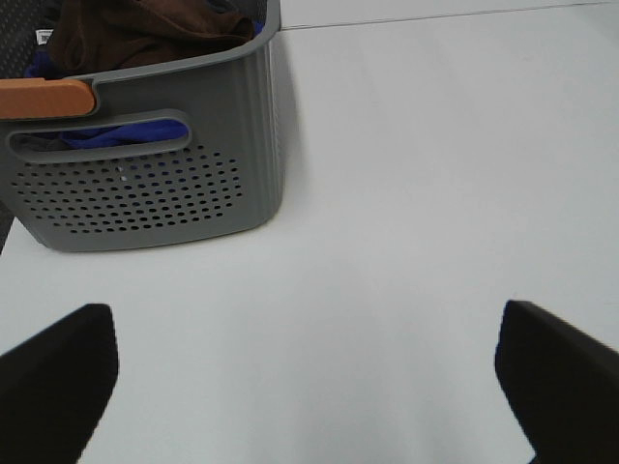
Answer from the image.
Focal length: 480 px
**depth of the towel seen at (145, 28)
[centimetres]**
47.0 centimetres

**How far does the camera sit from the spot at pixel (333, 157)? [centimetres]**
51.7 centimetres

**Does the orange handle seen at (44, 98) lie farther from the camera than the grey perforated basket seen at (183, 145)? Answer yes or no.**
no

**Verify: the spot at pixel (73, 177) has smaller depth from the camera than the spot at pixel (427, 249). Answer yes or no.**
yes

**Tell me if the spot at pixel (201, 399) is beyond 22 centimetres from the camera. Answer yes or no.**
yes

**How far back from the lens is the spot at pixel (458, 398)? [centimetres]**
34.8 centimetres

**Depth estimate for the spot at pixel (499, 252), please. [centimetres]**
42.8 centimetres

